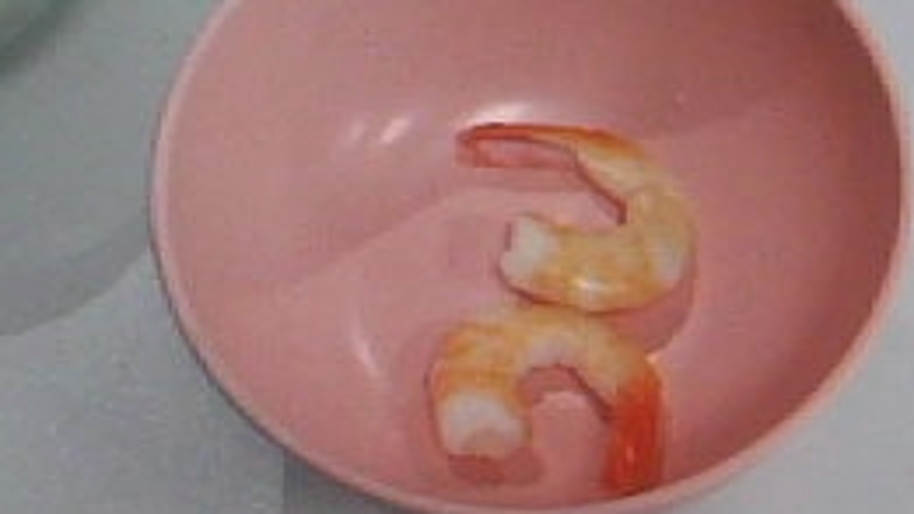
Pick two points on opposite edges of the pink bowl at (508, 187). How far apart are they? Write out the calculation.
True size ≈ 13.2 cm
Edge pixels: (169, 103), (890, 283)
Size in the image = √((890 − 169)² + (283 − 103)²) = 743 px
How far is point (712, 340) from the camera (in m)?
0.34
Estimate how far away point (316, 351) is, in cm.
33.6
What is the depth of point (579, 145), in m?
0.36
